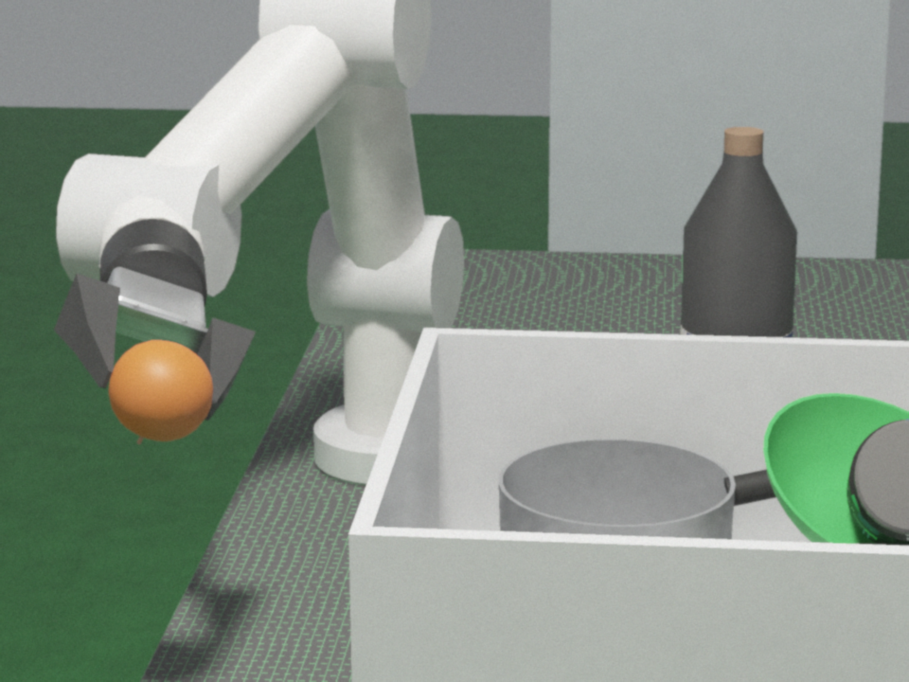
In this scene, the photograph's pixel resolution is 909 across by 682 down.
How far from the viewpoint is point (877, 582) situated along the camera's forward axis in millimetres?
1316

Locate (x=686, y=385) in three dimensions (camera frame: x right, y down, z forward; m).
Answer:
(0.176, 0.033, 1.699)

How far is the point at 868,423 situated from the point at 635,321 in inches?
27.10

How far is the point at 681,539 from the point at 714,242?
427 millimetres

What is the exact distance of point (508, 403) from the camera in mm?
1718

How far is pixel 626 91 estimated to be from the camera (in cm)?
358.0

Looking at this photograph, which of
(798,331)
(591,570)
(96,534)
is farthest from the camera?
(96,534)

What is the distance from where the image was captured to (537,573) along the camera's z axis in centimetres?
133.6

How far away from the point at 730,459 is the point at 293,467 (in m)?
0.40

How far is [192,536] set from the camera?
3.38 meters

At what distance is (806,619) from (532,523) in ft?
0.93

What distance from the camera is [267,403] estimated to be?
393.2cm

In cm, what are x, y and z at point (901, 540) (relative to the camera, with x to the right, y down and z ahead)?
(29.6, 13.2, 148.3)

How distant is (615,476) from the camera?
170.0 centimetres

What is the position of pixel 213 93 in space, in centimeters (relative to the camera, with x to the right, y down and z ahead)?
(-17.9, -18.4, 166.9)

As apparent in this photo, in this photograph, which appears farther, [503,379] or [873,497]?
[503,379]

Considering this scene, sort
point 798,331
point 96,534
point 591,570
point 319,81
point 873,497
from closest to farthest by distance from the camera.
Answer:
point 591,570, point 873,497, point 319,81, point 798,331, point 96,534

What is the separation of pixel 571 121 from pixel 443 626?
7.609 ft

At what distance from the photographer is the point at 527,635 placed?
1.35 m

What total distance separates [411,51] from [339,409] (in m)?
0.37

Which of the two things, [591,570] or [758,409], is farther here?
[758,409]

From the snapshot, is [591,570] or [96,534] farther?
[96,534]

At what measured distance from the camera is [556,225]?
3661 mm
